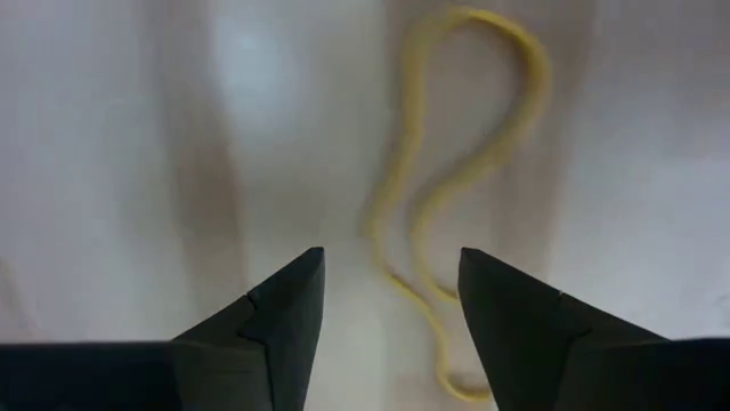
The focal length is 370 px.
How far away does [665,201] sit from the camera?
0.124 m

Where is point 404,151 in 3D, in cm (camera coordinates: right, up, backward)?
(1.2, 1.6, -11.2)

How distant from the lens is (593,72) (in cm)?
10.9

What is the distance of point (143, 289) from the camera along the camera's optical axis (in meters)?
0.121

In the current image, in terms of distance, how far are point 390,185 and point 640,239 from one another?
90 mm

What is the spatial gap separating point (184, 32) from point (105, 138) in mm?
38

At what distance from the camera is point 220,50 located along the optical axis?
10.0 centimetres

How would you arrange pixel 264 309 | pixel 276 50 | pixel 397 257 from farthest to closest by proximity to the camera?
pixel 397 257, pixel 276 50, pixel 264 309

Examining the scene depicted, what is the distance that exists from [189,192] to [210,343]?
0.220 ft

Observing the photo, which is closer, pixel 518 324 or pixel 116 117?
pixel 518 324

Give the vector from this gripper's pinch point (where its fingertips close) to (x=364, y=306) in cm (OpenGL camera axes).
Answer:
(-1.0, -1.7, -1.9)

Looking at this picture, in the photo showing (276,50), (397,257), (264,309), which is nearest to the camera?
(264,309)

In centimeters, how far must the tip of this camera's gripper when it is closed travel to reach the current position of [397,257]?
1.4

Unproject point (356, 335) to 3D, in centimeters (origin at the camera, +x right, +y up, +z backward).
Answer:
(-0.3, -4.6, -13.2)

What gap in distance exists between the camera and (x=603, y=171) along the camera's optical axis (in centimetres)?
11.9

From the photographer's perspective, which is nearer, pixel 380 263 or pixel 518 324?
pixel 518 324

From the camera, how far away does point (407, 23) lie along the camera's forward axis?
10.1 cm

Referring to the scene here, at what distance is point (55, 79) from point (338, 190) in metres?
0.083

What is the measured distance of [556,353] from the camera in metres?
0.063

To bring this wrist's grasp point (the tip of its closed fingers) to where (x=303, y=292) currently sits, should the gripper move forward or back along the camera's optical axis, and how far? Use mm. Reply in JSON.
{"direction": "back", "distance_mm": 31}

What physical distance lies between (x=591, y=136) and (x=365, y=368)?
0.110 metres

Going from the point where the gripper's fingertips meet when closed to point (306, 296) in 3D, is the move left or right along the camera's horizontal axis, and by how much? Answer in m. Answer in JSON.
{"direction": "left", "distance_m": 0.023}

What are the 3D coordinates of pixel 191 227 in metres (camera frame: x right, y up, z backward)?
(-0.054, -0.007, -0.115)

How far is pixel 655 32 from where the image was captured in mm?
106

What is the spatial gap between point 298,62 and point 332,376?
10.8 centimetres

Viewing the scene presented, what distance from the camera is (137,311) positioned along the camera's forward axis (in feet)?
0.404

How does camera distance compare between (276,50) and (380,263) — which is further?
(380,263)
